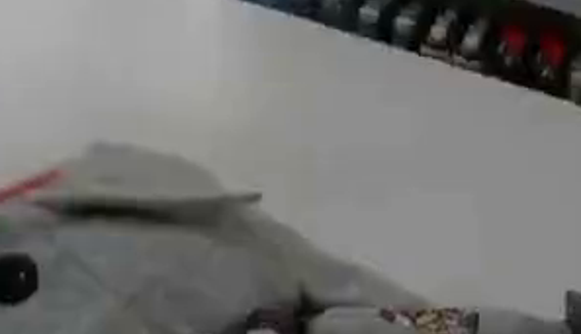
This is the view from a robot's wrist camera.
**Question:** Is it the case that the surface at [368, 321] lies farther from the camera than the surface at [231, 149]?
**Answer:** No

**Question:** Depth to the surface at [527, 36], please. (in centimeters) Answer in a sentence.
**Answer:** It's about 120.2 centimetres away.

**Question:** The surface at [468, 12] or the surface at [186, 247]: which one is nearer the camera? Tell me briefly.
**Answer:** Should be the surface at [186, 247].

